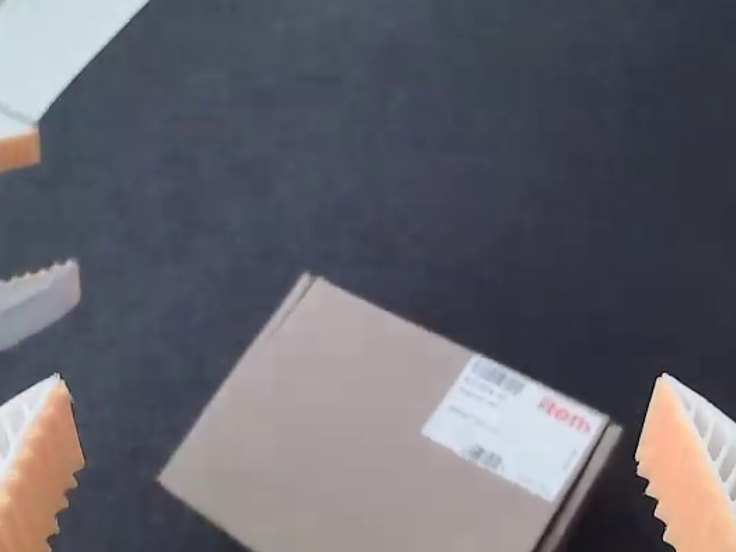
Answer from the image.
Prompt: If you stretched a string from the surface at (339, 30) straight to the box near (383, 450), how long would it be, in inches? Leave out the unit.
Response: 15.3

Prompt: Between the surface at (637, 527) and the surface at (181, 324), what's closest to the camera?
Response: surface at (637, 527)

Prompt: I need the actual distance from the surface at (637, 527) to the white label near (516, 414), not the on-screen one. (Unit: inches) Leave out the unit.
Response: 4.8

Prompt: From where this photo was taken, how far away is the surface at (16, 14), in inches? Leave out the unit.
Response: 29.9

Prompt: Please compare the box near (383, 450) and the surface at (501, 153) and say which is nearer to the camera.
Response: box near (383, 450)

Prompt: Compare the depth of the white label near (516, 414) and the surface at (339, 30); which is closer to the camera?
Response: white label near (516, 414)

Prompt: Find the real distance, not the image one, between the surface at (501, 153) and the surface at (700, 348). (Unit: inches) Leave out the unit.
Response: 7.5

